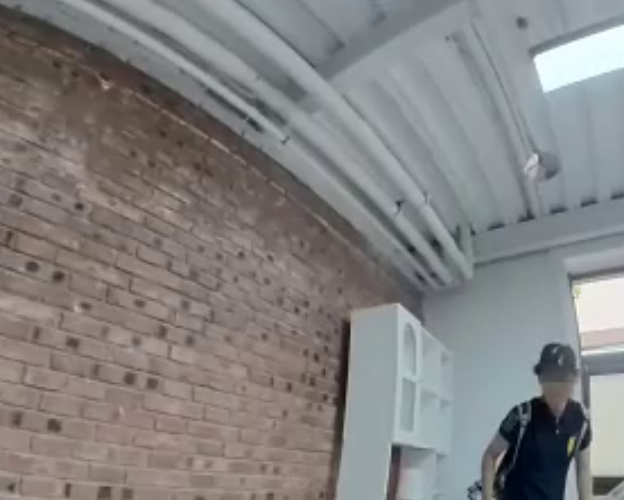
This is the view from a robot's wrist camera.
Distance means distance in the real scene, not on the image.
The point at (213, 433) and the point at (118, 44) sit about 1496 millimetres from each other.
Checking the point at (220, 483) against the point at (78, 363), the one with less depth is the point at (78, 363).
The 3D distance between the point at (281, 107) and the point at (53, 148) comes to 890 millimetres.
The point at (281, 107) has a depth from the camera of 1453 millimetres.
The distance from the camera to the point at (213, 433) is 989 millimetres.
